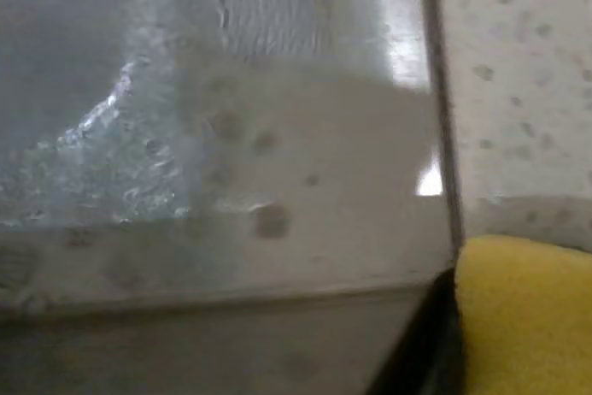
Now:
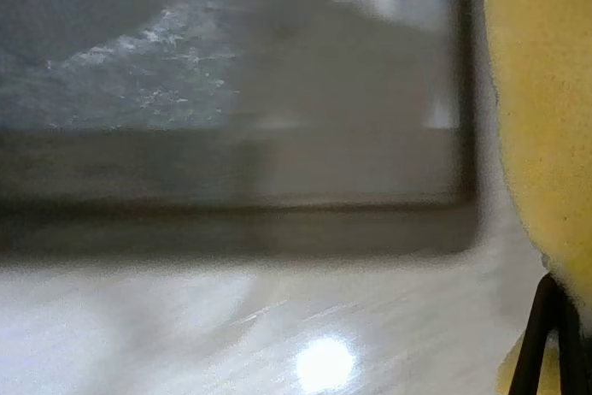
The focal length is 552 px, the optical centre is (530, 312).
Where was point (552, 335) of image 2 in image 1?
on the gripper
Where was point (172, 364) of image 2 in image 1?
out of view
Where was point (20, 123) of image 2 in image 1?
out of view
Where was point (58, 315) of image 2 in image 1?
out of view
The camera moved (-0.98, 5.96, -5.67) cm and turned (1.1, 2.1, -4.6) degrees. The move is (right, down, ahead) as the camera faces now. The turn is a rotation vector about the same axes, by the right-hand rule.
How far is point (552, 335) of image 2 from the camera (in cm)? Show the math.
Match in image 1: it moves with the camera, so can't triangulate
Depth by eye ≈ 11.4 cm
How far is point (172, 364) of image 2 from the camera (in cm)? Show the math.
Match in image 1: out of view, so can't triangulate
Depth by eye ≈ 18.1 cm
